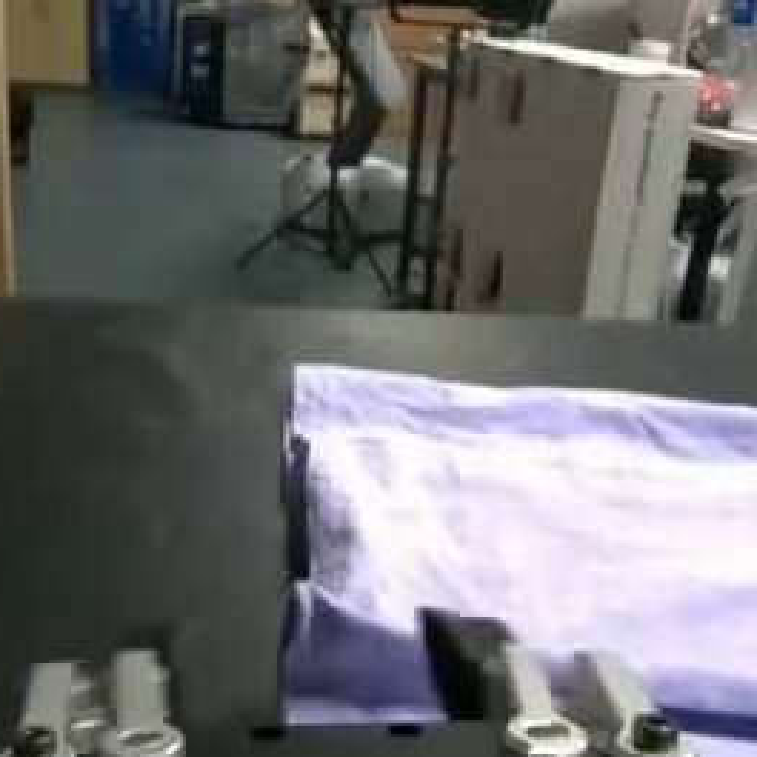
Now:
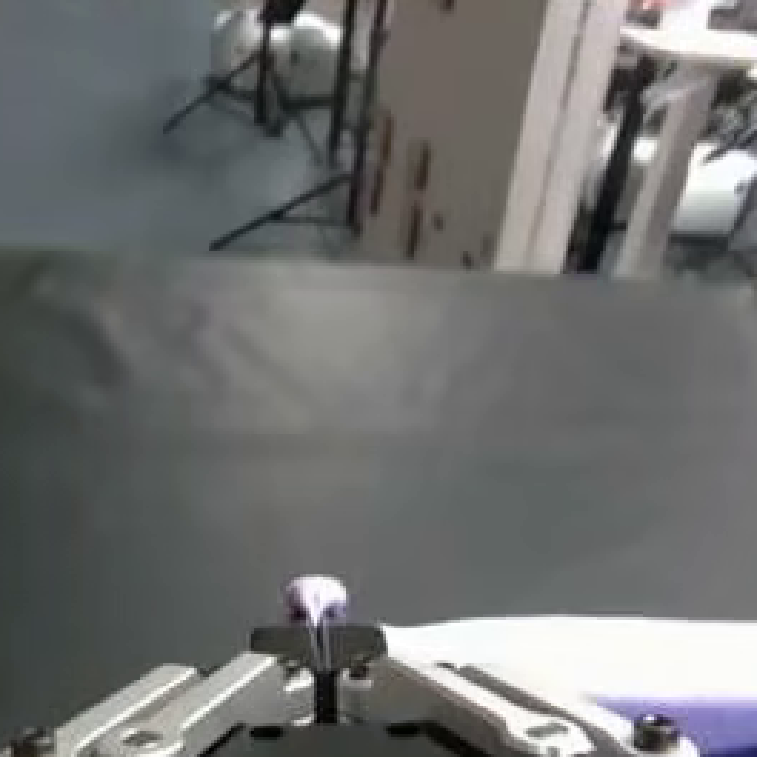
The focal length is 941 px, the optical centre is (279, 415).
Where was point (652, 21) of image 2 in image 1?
[723, 122]
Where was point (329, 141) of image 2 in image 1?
[399, 272]
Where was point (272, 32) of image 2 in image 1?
[340, 173]
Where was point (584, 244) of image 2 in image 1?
hidden
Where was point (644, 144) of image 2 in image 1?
[719, 262]
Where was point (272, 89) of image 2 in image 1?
[342, 225]
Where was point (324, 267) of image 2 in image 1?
[403, 314]
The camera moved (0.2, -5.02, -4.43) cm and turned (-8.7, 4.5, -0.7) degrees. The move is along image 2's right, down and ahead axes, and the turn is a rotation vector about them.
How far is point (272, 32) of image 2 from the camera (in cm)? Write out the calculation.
Same point in image 1: (340, 173)
Lens distortion: small
Without the rotation = (340, 173) rotated by (8.7, -4.5, 0.7) degrees = (271, 14)
Parallax in y = 14 - 32 = -18 px
Pixels from centre = 14 - 415 = -401 px
Depth = (focal length * move down - pixels from centre * move ahead) / parallax = (941 * (-5.02) - (-401) * (-4.43)) / (-18) = (-4723.82 - 1776.43) / (-18) = -6500.25 / (-18) = 361.1 cm
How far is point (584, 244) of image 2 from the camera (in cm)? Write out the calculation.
Same point in image 1: hidden, so can't triangulate
Depth ≈ 258.5 cm
